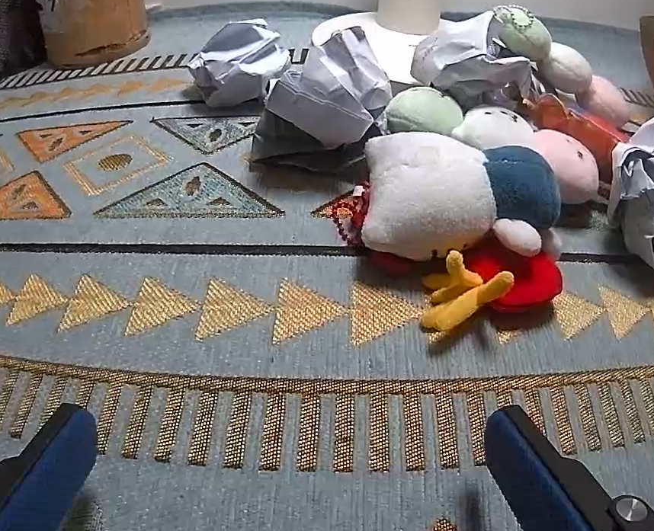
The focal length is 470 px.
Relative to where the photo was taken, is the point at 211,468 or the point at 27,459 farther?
the point at 211,468

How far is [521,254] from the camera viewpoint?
157 millimetres

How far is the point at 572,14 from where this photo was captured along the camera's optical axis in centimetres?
36.9

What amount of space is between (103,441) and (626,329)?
0.645 feet

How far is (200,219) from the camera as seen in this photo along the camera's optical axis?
0.195 metres

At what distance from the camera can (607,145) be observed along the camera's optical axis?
0.205m

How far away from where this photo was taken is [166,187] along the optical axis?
210 mm

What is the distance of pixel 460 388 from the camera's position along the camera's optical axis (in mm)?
145

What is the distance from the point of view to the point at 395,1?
0.312 metres

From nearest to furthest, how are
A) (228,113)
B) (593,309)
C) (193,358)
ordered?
(193,358), (593,309), (228,113)

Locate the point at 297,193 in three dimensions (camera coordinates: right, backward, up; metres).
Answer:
(-0.013, -0.209, 0.033)

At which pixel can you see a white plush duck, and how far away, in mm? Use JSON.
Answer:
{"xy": [434, 203], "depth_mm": 159}

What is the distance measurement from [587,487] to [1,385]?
0.576 feet

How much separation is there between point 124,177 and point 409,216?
14.3cm

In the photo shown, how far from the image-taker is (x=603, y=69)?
363 mm

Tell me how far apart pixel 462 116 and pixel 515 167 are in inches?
2.53

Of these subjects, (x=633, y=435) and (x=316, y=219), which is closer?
(x=633, y=435)

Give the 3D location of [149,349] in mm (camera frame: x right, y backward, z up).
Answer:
(-60, -149, -28)
